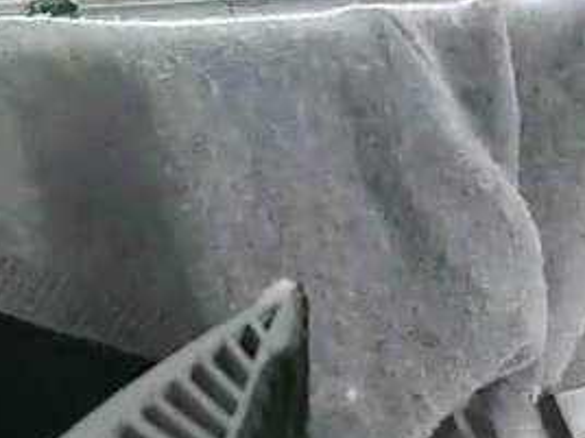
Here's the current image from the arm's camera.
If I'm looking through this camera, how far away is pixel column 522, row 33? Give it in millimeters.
About 471 mm.
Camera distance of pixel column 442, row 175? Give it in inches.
About 16.7 in.
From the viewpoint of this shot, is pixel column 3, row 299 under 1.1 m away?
Yep.
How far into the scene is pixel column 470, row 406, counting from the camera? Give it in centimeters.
About 46.1 cm.
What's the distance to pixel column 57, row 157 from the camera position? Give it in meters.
About 0.439 m.
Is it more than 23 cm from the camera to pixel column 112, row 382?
Yep.
